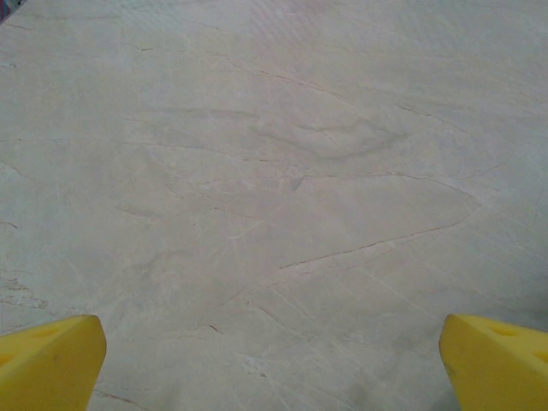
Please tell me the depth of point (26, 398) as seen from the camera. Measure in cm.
6.6cm
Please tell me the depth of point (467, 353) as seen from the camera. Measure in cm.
8.2cm
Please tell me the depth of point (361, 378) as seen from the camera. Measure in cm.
13.3cm
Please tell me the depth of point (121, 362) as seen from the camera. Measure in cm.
13.5cm
